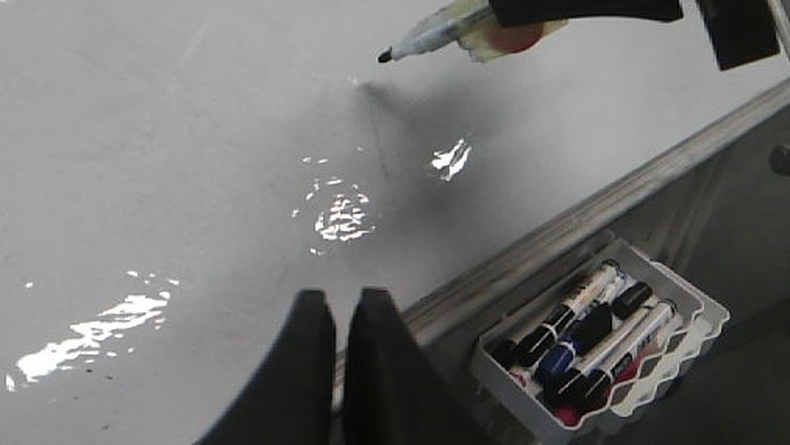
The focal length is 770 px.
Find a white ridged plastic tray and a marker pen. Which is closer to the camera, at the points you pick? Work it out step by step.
White ridged plastic tray: at (704, 314), depth ≈ 64.7 cm
Marker pen: at (580, 299), depth ≈ 58.3 cm
Compare the depths: 58.3 < 64.7
Closer to the camera: marker pen
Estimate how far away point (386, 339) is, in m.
0.095
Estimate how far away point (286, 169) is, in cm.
33.6
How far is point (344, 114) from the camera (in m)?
0.361
